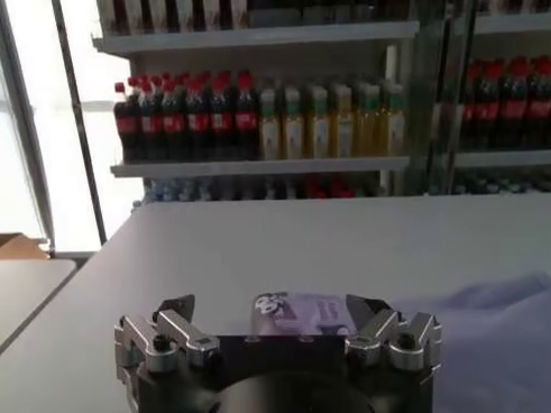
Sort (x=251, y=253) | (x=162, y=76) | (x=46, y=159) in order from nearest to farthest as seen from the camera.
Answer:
(x=251, y=253) → (x=162, y=76) → (x=46, y=159)

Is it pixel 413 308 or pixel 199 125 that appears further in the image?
pixel 199 125

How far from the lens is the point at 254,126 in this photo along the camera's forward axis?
1.084 metres

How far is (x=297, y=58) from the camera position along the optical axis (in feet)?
4.426

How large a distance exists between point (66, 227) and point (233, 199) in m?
1.190

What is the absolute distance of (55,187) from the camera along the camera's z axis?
1.833 metres

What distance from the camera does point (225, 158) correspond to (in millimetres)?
1111

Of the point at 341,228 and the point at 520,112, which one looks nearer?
the point at 341,228

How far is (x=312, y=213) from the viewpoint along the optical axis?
1.758 ft

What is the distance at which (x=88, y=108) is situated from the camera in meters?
1.684

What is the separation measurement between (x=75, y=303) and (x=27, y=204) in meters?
1.923

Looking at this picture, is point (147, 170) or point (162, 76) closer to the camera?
point (147, 170)

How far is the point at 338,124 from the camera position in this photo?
1.083 meters

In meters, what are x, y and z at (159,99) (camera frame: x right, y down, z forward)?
(-0.337, -0.311, 1.060)

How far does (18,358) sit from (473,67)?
4.134 feet

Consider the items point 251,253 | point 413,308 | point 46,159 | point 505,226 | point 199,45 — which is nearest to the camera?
point 413,308

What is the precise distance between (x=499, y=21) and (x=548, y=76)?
21.7cm

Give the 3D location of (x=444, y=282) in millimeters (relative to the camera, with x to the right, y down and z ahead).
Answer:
(167, 75, 377)

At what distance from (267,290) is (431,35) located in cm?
88.9

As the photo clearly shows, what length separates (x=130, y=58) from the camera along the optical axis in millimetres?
1295

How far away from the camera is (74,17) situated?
5.032ft

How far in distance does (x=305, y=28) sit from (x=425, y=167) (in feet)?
1.614

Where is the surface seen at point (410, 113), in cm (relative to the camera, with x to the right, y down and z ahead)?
(38.6, -26.6, 109.8)
